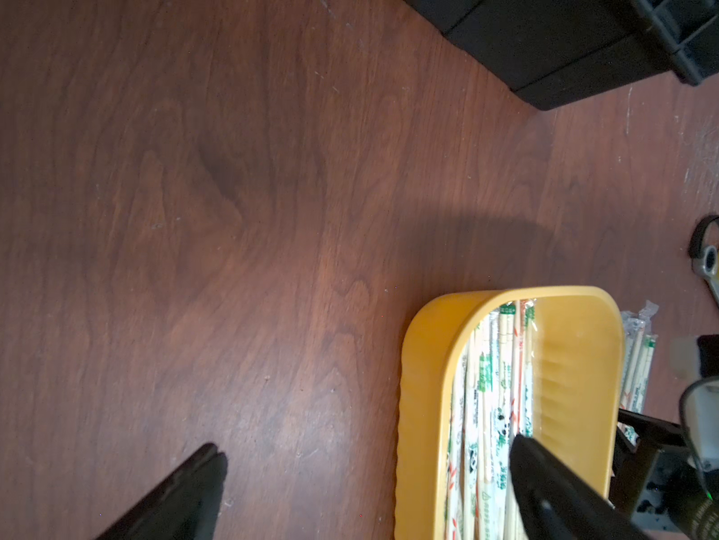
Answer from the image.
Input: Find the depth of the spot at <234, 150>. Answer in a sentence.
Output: The spot at <234, 150> appears at a camera distance of 16.4 cm.
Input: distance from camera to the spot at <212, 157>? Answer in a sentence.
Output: Along the camera's viewing axis, the spot at <212, 157> is 16.1 cm out.
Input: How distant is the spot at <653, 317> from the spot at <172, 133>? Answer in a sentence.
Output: The distance from the spot at <172, 133> to the spot at <653, 317> is 49.5 cm.
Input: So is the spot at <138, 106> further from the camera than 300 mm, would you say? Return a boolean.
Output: false
